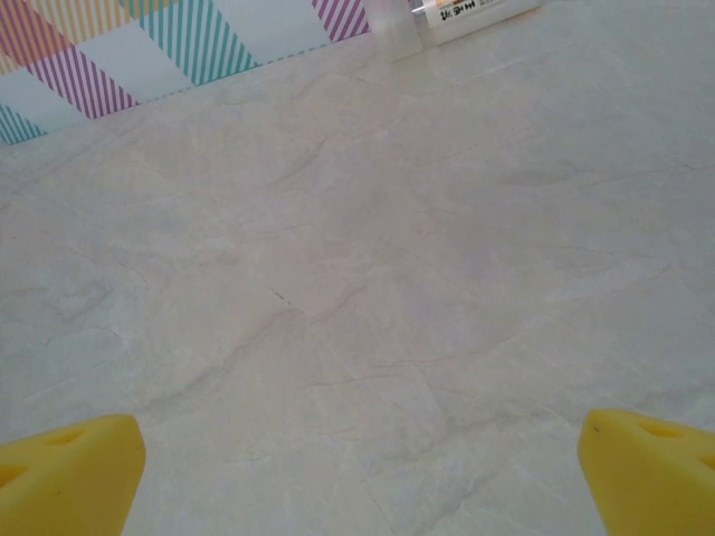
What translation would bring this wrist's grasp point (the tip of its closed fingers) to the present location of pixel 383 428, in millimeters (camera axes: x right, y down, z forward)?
(18, 62, 175)

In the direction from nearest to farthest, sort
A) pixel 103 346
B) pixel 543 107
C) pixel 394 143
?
1. pixel 543 107
2. pixel 394 143
3. pixel 103 346

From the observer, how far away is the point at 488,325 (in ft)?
0.875

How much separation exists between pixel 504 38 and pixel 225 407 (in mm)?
353

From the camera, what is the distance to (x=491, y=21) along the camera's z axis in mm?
348

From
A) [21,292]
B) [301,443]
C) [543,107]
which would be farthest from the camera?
[21,292]

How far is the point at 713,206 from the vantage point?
243 mm

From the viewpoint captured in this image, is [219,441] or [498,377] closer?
[498,377]

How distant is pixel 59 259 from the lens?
46.3cm

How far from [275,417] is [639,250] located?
0.817 ft

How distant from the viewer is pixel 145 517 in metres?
0.309

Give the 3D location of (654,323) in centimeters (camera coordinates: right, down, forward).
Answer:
(16.2, 2.9, 23.3)

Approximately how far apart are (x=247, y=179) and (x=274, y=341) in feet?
0.518

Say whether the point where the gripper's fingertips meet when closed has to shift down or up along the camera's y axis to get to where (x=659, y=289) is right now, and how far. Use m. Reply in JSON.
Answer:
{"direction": "up", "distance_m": 0.024}

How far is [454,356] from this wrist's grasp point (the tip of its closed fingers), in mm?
186

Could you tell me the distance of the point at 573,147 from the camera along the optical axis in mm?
287

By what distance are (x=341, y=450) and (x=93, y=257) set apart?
0.332 m

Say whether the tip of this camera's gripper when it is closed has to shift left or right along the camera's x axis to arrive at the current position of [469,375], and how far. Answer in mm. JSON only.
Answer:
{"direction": "right", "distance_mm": 68}

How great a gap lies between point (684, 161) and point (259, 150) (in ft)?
1.052

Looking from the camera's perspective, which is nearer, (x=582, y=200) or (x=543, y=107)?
(x=582, y=200)

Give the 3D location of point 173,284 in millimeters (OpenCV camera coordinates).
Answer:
(-156, 13, 384)

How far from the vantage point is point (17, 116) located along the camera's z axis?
0.573m

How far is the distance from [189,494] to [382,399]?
0.155 meters

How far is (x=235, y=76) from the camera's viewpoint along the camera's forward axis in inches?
18.18

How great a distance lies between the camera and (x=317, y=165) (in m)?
0.369

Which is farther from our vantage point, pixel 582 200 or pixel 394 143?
pixel 394 143

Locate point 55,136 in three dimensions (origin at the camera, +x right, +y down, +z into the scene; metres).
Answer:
(-0.388, -0.174, 0.568)
